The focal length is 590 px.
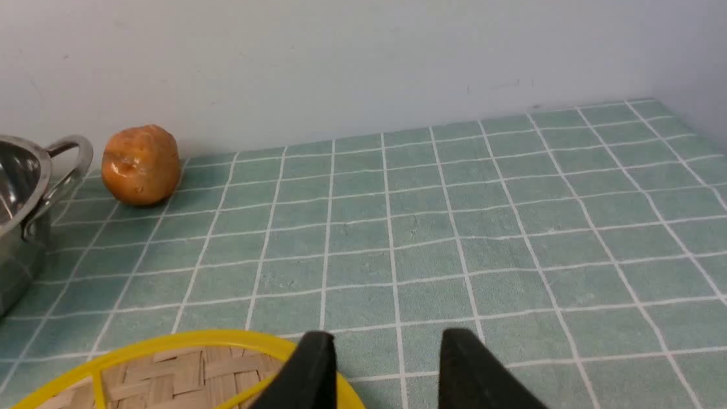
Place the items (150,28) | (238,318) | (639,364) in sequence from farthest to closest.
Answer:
(150,28), (238,318), (639,364)

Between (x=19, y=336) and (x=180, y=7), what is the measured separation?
29.0cm

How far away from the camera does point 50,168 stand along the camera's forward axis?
0.417 metres

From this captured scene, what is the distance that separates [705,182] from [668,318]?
164mm

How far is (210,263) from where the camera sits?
431 millimetres

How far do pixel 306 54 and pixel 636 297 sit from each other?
341mm

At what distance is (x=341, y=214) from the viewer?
1.536 ft

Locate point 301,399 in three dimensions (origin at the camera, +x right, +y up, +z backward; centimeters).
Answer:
(-0.9, -2.9, -8.7)

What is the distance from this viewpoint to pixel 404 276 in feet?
1.292

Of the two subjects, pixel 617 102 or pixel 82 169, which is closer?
pixel 82 169

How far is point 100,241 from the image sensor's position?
0.474 meters

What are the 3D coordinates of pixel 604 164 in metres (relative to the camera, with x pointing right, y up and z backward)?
(0.198, 0.033, -0.487)

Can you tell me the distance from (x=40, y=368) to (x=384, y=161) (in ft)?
1.021

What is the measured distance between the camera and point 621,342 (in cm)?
32.2

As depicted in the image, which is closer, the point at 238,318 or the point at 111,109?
the point at 238,318

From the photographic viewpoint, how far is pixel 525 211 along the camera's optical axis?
441 mm

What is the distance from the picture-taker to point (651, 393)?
0.292 m

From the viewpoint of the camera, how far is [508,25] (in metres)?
0.531

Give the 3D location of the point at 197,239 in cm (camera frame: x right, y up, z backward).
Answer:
(-13.0, -2.8, -46.1)

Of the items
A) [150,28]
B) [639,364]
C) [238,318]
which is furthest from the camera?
[150,28]

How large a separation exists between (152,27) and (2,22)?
12.6 cm

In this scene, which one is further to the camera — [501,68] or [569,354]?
[501,68]

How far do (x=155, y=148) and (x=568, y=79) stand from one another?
1.246ft
